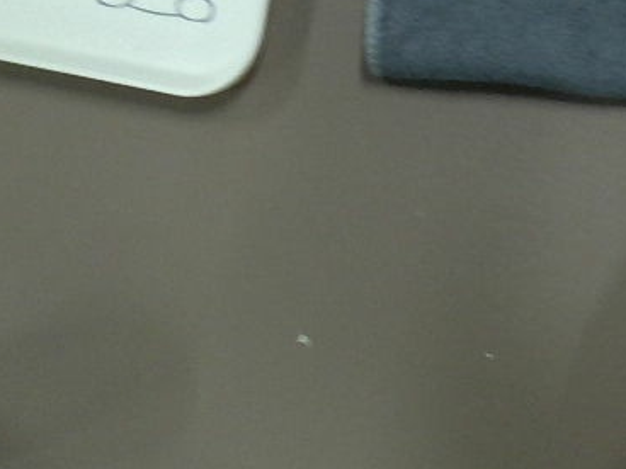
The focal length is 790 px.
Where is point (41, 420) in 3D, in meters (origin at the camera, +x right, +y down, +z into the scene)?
(-0.140, 0.097, 0.425)

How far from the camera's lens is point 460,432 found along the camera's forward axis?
14.00 inches

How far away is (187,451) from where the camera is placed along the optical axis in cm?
39.8

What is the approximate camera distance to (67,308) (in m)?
0.42

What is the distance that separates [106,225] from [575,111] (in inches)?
9.41

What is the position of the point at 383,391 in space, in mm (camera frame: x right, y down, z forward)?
(33, 74, 367)

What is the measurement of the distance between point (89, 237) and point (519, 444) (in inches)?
9.37

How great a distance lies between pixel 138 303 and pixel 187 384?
0.05 meters

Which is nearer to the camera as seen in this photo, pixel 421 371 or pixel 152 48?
pixel 421 371

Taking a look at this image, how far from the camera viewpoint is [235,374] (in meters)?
0.39

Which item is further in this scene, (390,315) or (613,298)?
(390,315)

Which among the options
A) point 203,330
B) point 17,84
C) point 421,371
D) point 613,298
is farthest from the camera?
point 17,84

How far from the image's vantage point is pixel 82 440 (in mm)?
417

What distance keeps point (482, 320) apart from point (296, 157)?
0.12 metres

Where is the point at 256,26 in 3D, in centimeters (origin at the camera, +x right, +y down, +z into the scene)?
(-2.7, -10.1, 38.8)

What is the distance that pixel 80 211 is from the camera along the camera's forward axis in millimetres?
420

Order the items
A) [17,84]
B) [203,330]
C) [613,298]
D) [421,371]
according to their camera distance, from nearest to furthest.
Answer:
1. [613,298]
2. [421,371]
3. [203,330]
4. [17,84]

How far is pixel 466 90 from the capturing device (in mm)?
357

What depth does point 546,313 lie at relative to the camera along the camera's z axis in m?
0.34

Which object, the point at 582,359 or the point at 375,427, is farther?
the point at 375,427

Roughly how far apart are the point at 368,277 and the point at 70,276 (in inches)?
6.25

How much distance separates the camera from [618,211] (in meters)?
0.33

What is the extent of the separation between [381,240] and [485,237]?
0.05m
